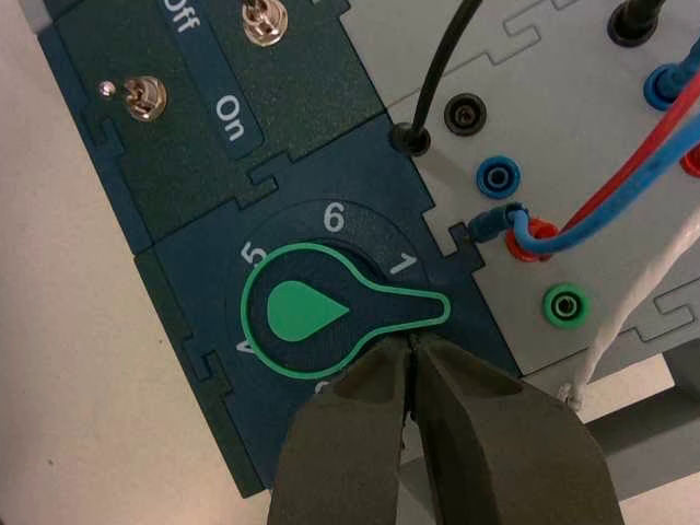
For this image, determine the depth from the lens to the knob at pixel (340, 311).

about 14.0 centimeters

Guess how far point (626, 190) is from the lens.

about 6.1 centimeters

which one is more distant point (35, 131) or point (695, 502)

point (35, 131)

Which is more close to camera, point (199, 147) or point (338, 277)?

point (338, 277)

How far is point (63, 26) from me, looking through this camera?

about 19.0 centimeters

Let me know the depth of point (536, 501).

about 6.8 centimeters

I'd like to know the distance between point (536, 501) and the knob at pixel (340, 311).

about 8.1 centimeters

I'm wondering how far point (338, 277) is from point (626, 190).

about 9.3 centimeters

